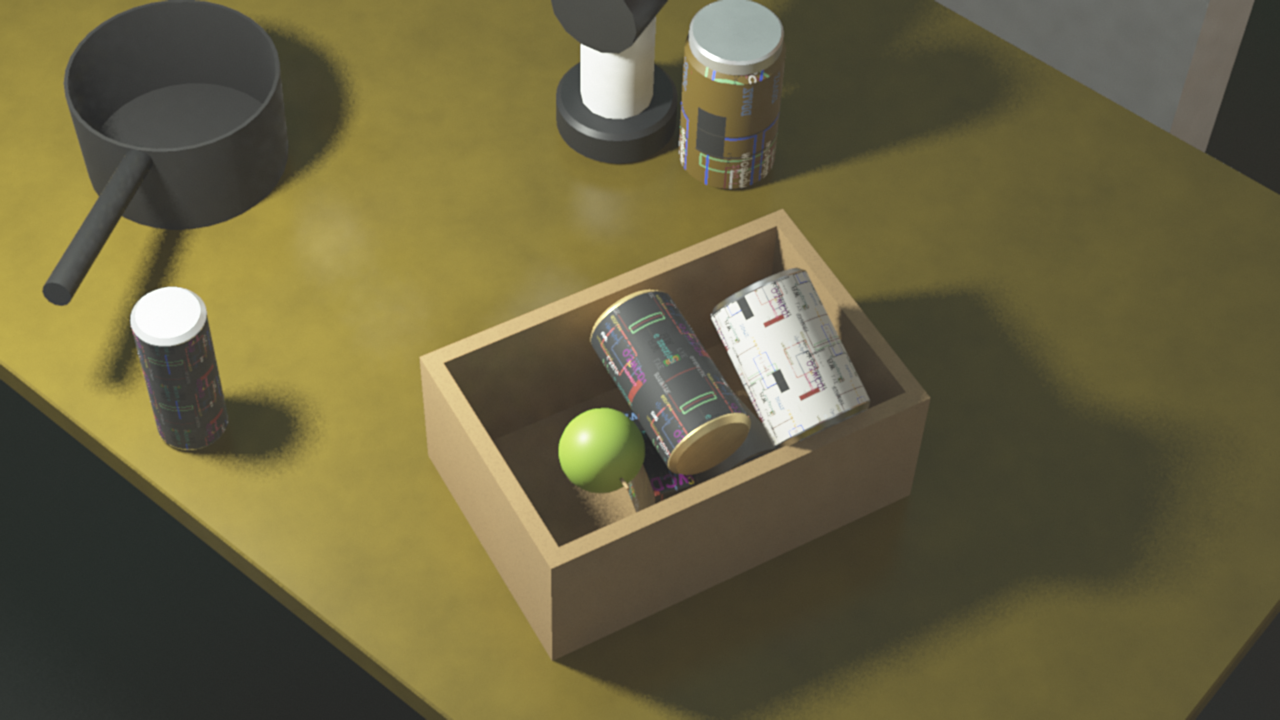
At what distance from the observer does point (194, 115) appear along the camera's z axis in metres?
1.876

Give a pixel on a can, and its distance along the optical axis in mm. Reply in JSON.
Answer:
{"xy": [180, 367], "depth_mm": 1588}

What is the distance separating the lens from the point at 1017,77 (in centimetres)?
193.2

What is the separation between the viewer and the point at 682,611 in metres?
1.595

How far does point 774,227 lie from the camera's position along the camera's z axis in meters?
1.662

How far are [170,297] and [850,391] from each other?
486 mm

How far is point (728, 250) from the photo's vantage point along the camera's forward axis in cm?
165.3

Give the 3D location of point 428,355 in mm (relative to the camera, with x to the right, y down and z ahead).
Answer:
(-149, -3, 1579)

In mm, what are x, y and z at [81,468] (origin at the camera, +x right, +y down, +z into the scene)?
(-698, 136, 2793)

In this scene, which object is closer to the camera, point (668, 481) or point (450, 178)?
point (668, 481)

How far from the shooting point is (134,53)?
1.853 m

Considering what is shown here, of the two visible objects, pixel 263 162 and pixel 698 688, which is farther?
pixel 263 162

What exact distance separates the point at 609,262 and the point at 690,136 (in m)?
0.124

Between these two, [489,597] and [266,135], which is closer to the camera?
[489,597]

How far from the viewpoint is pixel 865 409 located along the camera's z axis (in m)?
1.543

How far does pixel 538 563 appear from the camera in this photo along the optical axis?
1.497 m

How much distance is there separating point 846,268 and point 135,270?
56.7 centimetres

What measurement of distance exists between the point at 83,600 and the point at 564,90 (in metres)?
1.136
